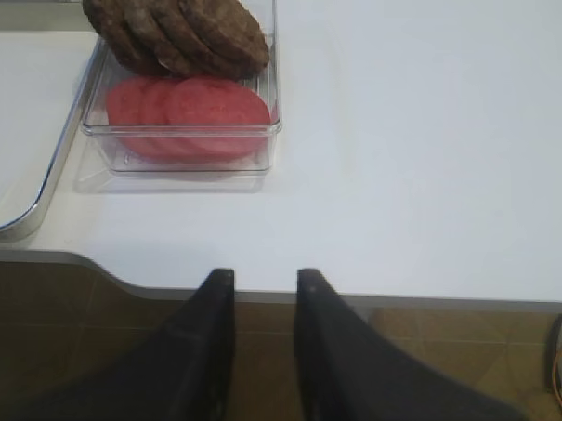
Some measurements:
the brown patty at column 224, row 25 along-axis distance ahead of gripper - 10.9 inches
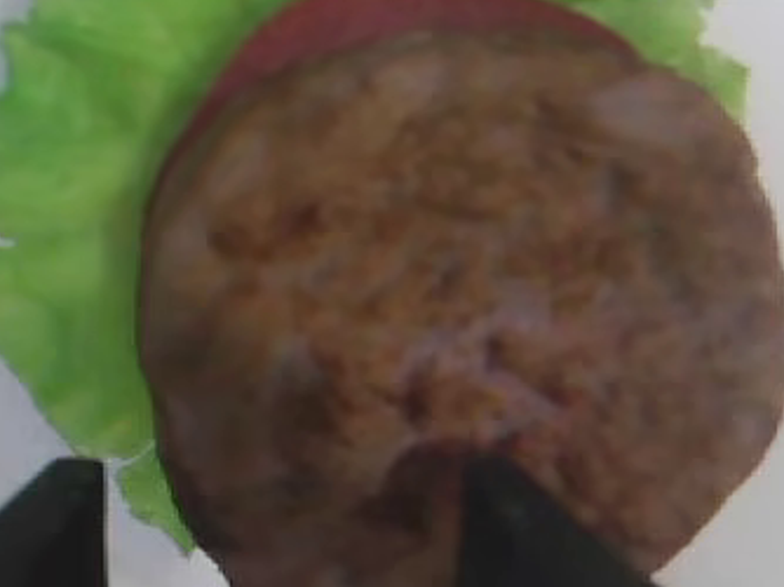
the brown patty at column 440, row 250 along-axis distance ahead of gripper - 1.5 inches
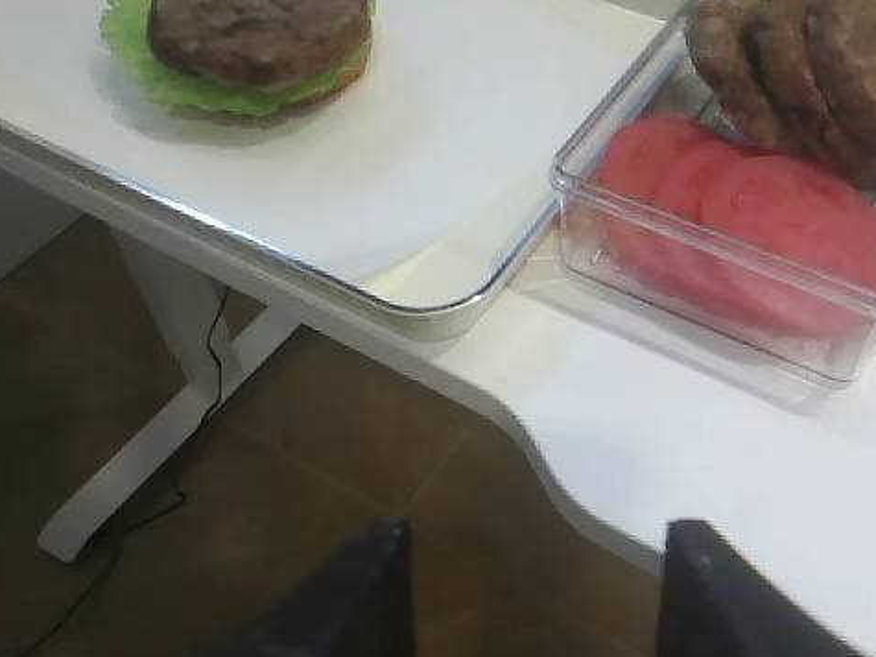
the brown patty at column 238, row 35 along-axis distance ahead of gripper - 11.5 inches
